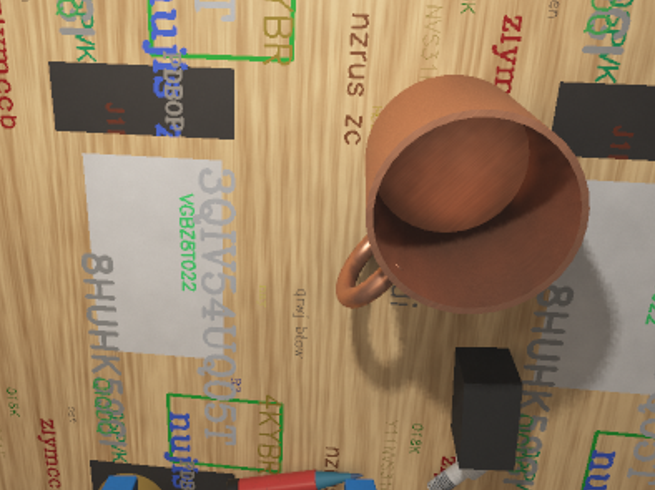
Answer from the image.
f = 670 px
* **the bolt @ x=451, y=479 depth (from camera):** 16.8 inches
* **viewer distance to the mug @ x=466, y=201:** 14.5 inches
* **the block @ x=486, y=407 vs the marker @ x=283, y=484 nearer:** the block
